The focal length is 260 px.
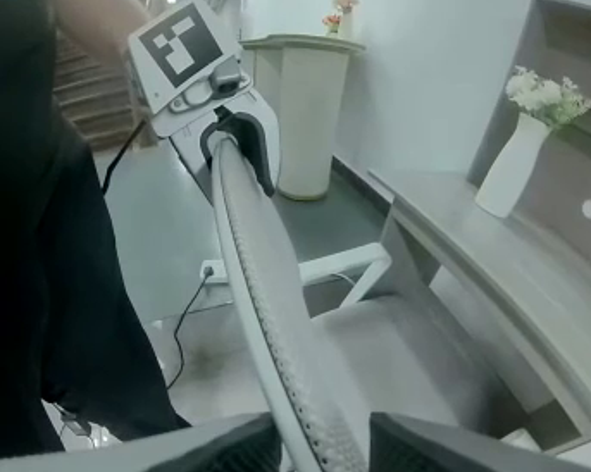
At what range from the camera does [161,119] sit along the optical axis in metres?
0.229

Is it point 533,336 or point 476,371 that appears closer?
point 533,336

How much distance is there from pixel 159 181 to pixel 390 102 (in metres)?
1.386

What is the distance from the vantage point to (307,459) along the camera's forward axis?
0.071 metres

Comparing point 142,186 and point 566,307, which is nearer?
point 566,307

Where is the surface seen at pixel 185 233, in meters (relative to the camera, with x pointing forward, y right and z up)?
(1.150, -0.496, 0.022)

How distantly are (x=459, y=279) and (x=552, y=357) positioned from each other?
0.228 metres

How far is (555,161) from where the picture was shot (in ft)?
1.732

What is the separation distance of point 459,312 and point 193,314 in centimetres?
92.5

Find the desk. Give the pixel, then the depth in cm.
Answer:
(548, 314), 28.7 cm

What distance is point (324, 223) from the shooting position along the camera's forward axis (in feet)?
4.117

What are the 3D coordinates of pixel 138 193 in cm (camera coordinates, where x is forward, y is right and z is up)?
(145.0, -91.6, 27.0)

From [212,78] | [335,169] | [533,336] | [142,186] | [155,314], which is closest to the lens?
[212,78]

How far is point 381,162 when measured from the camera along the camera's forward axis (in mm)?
1327

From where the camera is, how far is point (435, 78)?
0.918 meters

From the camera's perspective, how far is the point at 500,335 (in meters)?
0.637

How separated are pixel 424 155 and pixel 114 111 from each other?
2495mm

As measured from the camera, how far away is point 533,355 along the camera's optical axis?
29.6 cm
